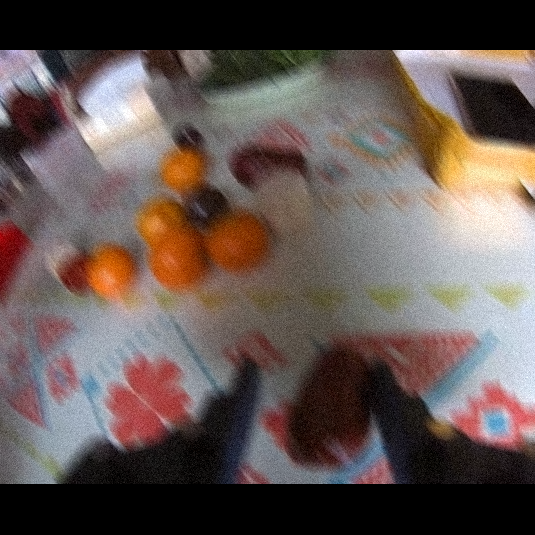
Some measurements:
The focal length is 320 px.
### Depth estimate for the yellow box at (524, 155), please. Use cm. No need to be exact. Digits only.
12

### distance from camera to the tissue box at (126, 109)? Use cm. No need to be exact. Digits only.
39

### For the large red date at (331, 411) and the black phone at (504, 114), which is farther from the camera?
black phone

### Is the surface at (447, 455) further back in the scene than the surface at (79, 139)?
no

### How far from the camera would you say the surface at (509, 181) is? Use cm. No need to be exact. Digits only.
15

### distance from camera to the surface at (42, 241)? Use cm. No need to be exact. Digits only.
31

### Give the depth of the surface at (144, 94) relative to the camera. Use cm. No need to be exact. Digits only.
38

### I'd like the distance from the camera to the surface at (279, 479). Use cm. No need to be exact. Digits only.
11

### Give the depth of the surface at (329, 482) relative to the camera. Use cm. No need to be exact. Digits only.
10

